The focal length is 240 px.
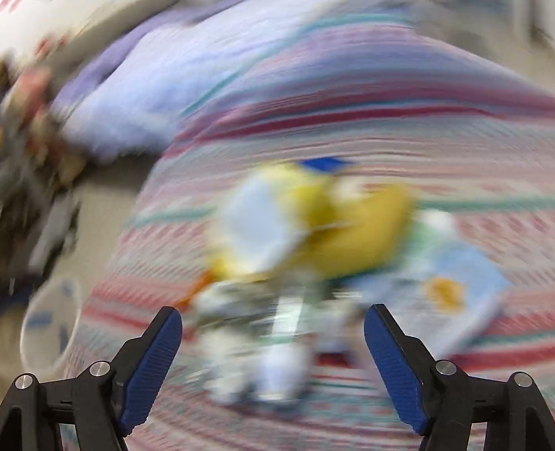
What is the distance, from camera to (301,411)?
16.4 cm

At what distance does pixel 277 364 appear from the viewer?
6.49 inches

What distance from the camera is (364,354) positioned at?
0.582 ft

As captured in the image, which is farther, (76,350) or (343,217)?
(76,350)

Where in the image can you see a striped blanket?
(411, 121)

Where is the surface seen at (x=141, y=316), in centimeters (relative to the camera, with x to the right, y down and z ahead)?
(-15.5, 10.4, 26.5)

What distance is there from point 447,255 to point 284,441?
0.613 feet

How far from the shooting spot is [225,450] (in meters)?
0.15

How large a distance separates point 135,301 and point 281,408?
0.702 feet

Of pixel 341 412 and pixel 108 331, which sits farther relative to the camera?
pixel 108 331

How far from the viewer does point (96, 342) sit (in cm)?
26.0

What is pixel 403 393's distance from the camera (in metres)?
0.07

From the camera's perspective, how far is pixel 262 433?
0.16 metres

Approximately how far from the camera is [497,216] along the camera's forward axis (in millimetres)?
209

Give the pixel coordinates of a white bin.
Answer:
[52, 333]

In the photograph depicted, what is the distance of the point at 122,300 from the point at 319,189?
0.28 meters

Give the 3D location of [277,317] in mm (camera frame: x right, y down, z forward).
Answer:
(0, 66, 183)

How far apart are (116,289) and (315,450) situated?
303mm
